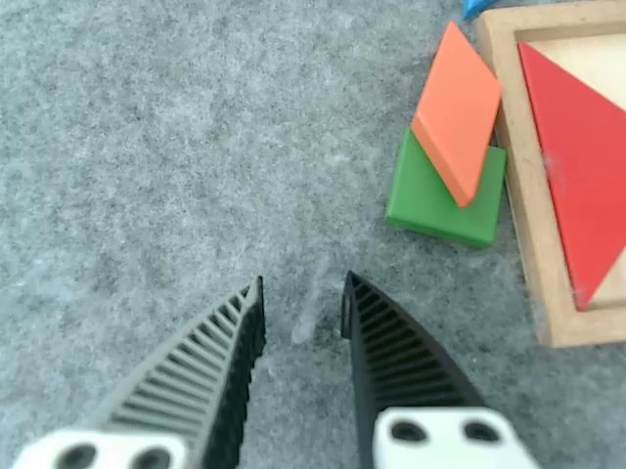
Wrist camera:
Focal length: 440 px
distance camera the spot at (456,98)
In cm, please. 14.8
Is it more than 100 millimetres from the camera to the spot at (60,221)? Yes
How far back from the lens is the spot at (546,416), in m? 0.141
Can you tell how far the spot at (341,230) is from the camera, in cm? 15.4
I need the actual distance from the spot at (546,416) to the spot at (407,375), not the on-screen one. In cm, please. 8.0
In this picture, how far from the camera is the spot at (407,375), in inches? 3.6
